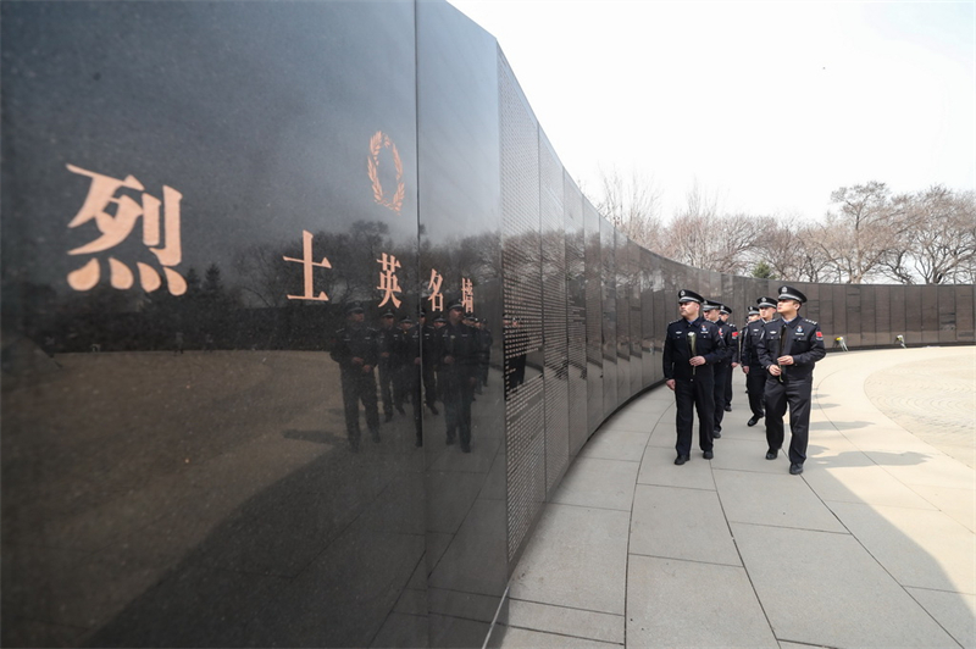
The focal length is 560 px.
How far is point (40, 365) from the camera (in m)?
1.463
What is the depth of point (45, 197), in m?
1.463
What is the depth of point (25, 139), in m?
1.447
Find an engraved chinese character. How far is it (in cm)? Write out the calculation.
Position in the image: (125, 228)
Edge pixels: (73, 165), (175, 294)
Span in pixels = sqrt((175 - 73)^2 + (294 - 165)^2) = 164 px
Physical span: about 45.1 cm
Depth = focal length * physical span / span in pixels = 560 * 45.1 / 164 = 154.0 cm
